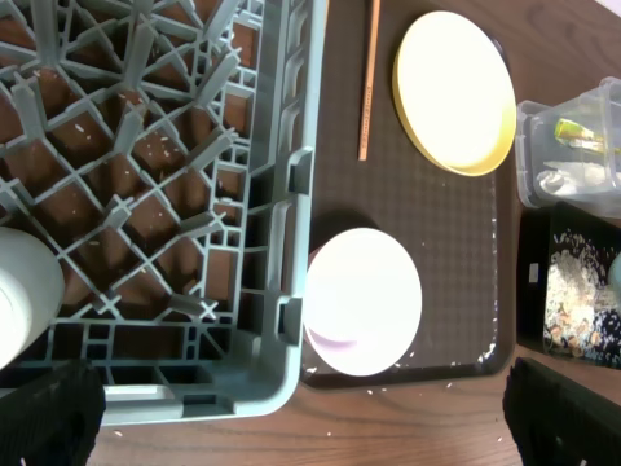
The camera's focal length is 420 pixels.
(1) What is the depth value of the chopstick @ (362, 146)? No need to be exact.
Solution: 411 mm
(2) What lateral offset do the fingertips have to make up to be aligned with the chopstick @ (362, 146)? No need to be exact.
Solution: right 63 mm
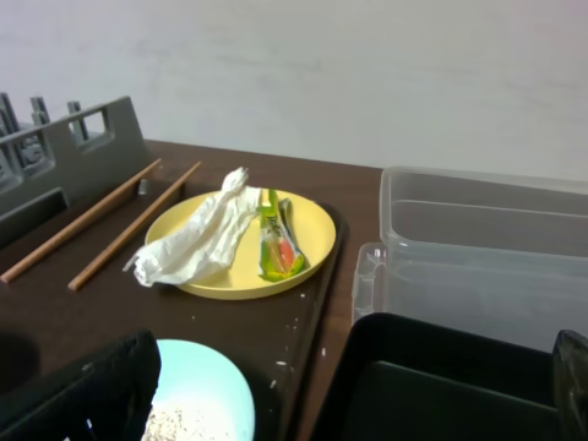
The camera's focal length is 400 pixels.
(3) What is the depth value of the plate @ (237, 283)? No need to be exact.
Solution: 359 mm
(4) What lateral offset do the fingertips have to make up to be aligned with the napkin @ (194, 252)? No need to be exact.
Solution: left 149 mm
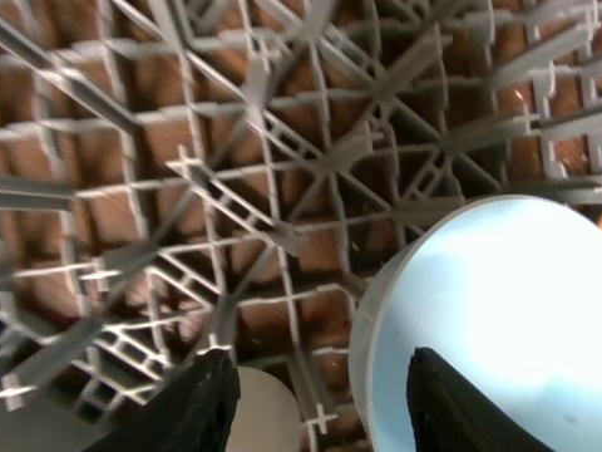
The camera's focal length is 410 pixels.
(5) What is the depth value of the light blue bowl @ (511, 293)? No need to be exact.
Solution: 178 mm
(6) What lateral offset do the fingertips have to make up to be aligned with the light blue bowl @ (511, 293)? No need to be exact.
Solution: right 86 mm
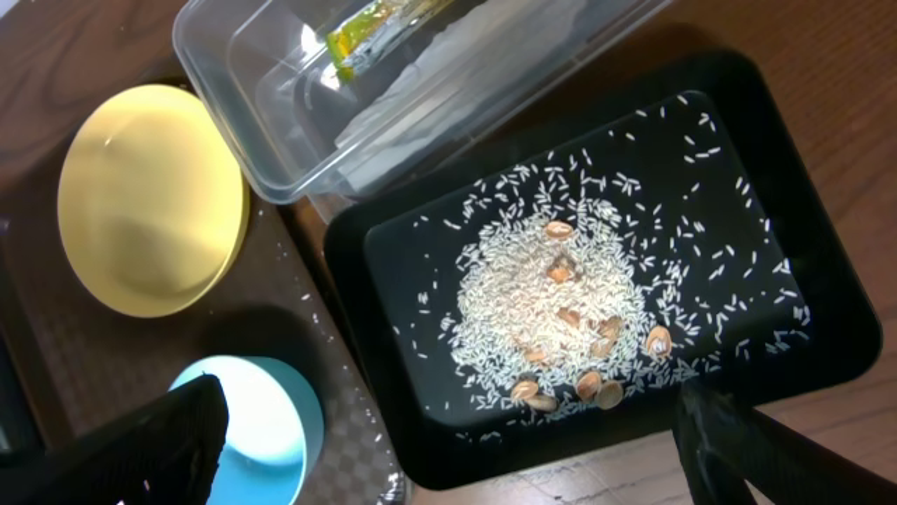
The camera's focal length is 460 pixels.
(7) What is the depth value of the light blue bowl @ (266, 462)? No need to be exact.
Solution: 351 mm
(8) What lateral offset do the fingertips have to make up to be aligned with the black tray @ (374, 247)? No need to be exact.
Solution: left 52 mm
